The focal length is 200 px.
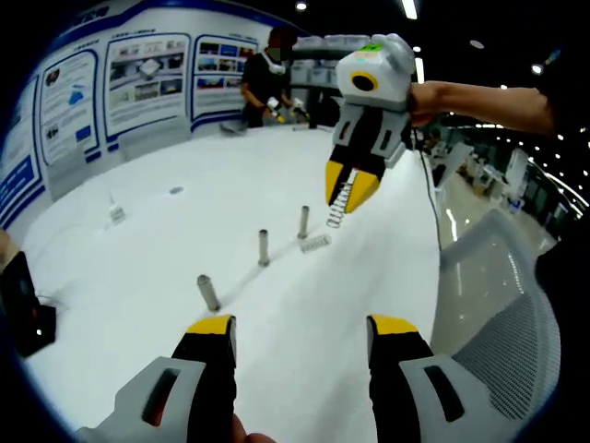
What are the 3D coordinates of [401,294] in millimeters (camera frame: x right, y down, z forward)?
(150, 100, 244)

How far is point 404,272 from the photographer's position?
281 mm

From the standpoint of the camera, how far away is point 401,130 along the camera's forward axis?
0.16 meters

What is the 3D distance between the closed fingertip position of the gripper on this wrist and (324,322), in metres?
0.11

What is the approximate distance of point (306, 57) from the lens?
2.10 metres

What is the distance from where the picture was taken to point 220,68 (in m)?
1.61

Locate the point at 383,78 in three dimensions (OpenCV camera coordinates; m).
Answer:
(0.077, -0.132, 0.126)

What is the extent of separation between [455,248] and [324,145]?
809mm

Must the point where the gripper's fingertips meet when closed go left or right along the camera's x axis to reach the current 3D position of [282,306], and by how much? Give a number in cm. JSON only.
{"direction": "left", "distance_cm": 2.2}

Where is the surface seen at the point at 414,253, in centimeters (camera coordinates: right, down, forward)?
(22.0, 5.2, 32.2)

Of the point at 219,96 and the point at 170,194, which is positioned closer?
the point at 170,194

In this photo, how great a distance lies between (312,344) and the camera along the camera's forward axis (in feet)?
0.60

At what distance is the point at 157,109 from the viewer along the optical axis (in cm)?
131.2

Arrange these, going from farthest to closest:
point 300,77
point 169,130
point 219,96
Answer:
point 300,77
point 219,96
point 169,130

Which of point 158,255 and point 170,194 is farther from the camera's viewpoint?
point 170,194

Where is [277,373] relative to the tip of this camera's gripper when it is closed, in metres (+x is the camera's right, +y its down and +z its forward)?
(-0.024, 0.088, 0.038)

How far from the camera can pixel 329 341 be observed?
189 mm

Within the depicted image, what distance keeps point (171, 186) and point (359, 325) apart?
0.53 m

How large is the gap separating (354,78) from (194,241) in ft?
1.03

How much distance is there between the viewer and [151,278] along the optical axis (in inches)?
8.53

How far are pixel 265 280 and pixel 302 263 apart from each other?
0.204 feet

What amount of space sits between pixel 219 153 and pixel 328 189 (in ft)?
2.07

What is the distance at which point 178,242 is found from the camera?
11.15 inches

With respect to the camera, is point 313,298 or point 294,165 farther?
point 294,165

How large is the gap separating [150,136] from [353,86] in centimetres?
100.8

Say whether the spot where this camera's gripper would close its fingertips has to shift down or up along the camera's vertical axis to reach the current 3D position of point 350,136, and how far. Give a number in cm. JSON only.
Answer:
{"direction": "up", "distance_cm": 15.6}

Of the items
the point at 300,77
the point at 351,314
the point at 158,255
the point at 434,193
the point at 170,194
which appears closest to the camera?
the point at 351,314
